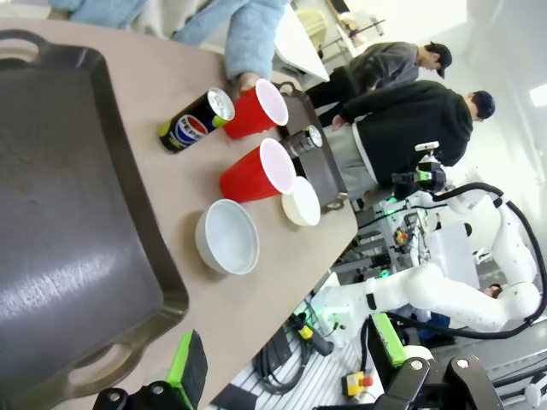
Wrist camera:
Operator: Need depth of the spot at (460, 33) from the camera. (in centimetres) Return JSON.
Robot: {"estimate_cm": 290.4}
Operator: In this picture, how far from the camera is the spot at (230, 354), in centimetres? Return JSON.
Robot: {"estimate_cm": 42.3}
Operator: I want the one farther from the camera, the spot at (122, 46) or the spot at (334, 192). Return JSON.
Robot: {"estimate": "spot at (334, 192)"}
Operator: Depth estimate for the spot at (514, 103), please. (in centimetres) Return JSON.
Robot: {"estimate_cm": 239.6}
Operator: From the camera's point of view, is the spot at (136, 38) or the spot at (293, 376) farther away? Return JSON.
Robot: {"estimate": "spot at (293, 376)"}
